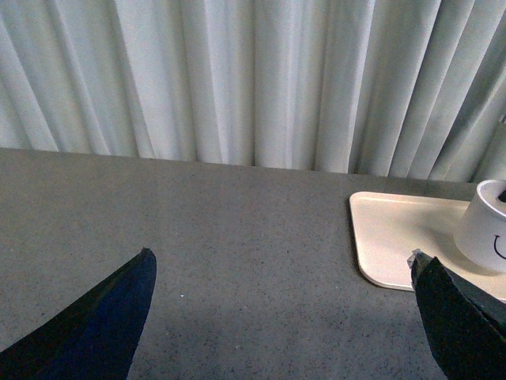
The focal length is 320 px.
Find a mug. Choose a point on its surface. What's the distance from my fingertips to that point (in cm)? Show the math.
Where the fingertips would meet: at (280, 261), depth ≈ 10.2 cm
Mug: at (480, 233), depth ≈ 39.5 cm
Forward = object depth - fingertip depth = 39.5 - 10.2 = 29.3 cm
Right of the fingertips ≈ 27.9 cm
Down from the fingertips ≈ 2.7 cm
Total distance = √(forward² + right² + down²) = √(29.3² + 27.9² + 2.7²) = 40.5 cm
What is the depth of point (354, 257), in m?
0.456
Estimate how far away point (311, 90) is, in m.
0.624
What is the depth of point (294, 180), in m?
0.669
